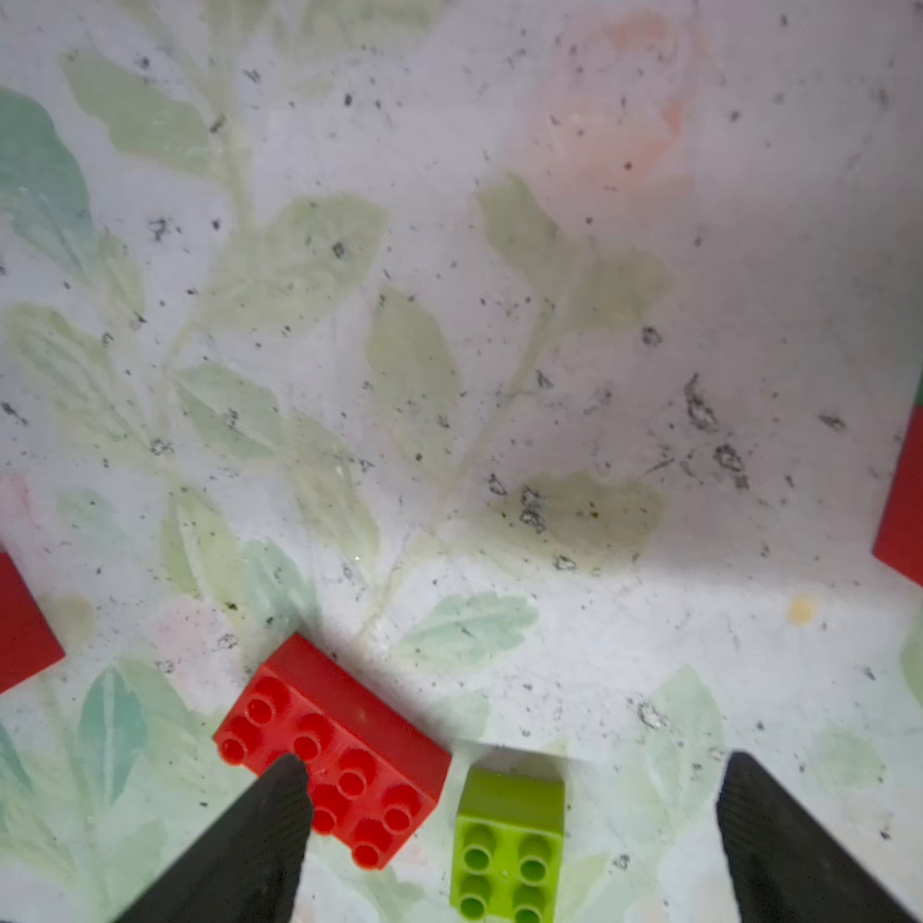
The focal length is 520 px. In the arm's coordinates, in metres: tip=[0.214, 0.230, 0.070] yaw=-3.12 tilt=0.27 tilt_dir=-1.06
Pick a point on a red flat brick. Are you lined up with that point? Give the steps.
Red flat brick: pixel (333, 744)
Going straight down, the gripper lands at: (543, 616)
Gap right in the image ~ -0.059 m
Gap up in the image ~ -0.032 m
Image right, in the arm's axes = (cos(yaw), sin(yaw)) = (cos(-3.12), sin(-3.12)) = (-1.000, -0.022)
Image up, in the arm's axes = (-sin(yaw), cos(yaw)) = (0.022, -1.000)
Move = gap right * image right + gap up * image up = -0.059 * (-1.000, -0.022) + (-0.032) * (0.022, -1.000) = (0.058, 0.033) m
Target = tip + move = (0.214, 0.230) + (0.058, 0.033) = (0.272, 0.263) m
Distance to move = sqrt(0.058**2 + 0.033**2) = 0.067 m
Lined up (within 0.02 m)? 0.067 >= 0.02, so no
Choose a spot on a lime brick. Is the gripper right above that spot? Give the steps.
Lime brick: pixel (512, 831)
Going straight down, the gripper lands at: (543, 616)
Gap right in the image ~ -0.006 m
Gap up in the image ~ -0.053 m
Image right, in the arm's axes = (cos(yaw), sin(yaw)) = (cos(-3.12), sin(-3.12)) = (-1.000, -0.022)
Image up, in the arm's axes = (-sin(yaw), cos(yaw)) = (0.022, -1.000)
Move = gap right * image right + gap up * image up = -0.006 * (-1.000, -0.022) + (-0.053) * (0.022, -1.000) = (0.005, 0.053) m
Target = tip + move = (0.214, 0.230) + (0.005, 0.053) = (0.219, 0.283) m
Distance to move = sqrt(0.005**2 + 0.053**2) = 0.053 m
Lined up (within 0.02 m)? 0.053 >= 0.02, so no
